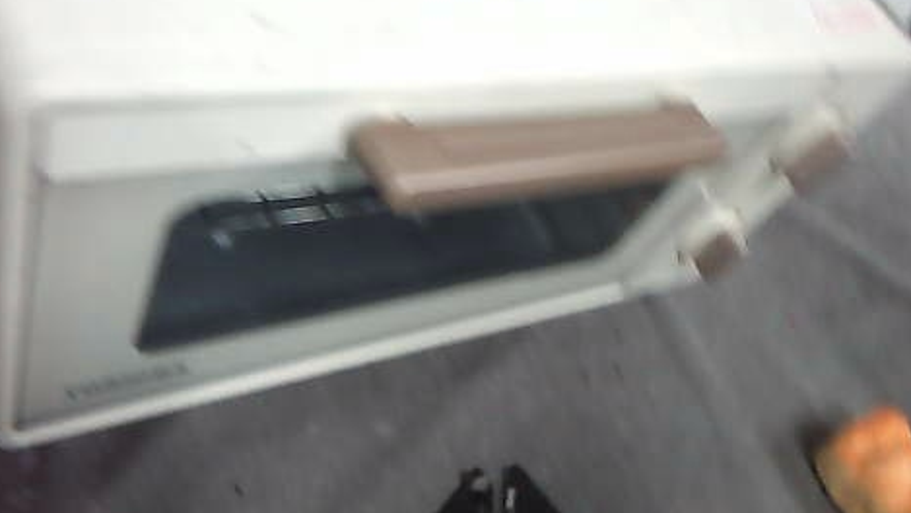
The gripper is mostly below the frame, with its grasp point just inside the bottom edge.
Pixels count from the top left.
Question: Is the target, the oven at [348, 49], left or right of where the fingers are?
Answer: Left.

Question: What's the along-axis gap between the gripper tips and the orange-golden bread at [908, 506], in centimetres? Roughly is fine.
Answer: About 29 centimetres.

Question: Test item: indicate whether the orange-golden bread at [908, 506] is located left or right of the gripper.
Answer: Right.

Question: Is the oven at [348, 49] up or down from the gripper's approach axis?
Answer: Up.

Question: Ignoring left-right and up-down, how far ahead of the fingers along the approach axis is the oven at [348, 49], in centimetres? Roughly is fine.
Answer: About 13 centimetres.

